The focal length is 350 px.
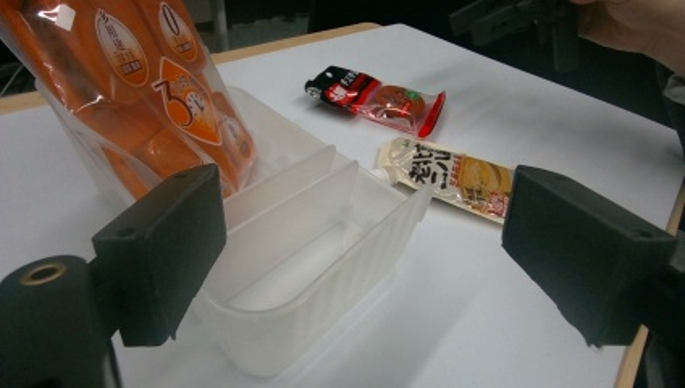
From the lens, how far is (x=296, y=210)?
0.220m

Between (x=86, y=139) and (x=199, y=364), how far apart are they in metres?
0.130

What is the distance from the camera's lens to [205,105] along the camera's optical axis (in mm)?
237

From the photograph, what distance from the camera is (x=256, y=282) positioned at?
235 millimetres

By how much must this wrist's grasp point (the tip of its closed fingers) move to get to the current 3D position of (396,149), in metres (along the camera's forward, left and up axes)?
(0.244, -0.049, 0.040)

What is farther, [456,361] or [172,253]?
[456,361]

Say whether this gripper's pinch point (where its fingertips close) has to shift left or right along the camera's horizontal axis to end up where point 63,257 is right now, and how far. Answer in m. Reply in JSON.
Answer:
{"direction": "left", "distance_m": 0.056}

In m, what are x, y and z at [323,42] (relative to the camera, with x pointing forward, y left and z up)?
(0.571, 0.030, 0.247)

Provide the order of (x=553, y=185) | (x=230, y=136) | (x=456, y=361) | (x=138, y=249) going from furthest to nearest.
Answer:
(x=230, y=136), (x=456, y=361), (x=553, y=185), (x=138, y=249)

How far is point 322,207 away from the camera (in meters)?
0.242

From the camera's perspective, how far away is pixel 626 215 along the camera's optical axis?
0.073 metres

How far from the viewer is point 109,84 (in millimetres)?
162

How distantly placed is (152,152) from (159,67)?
0.057 metres

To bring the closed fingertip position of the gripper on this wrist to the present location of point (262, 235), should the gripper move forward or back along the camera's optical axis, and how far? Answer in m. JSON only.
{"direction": "forward", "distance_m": 0.102}

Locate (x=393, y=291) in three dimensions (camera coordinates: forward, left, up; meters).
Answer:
(0.243, -0.035, -0.067)

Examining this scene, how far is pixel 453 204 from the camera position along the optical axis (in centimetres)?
31.8

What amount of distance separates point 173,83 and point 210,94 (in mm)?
42

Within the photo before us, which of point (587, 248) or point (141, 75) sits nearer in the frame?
point (587, 248)

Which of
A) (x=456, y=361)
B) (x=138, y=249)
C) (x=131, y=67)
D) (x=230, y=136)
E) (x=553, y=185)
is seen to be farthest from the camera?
(x=230, y=136)

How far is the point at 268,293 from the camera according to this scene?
9.10 inches

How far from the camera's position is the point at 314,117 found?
0.399 metres

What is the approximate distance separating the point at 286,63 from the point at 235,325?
0.436m

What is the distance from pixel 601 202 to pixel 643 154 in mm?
475

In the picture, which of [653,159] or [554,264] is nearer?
[554,264]

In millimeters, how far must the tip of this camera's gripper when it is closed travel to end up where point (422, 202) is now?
95

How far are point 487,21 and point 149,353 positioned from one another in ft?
1.263

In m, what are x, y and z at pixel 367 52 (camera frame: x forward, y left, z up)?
(0.565, -0.041, 0.229)
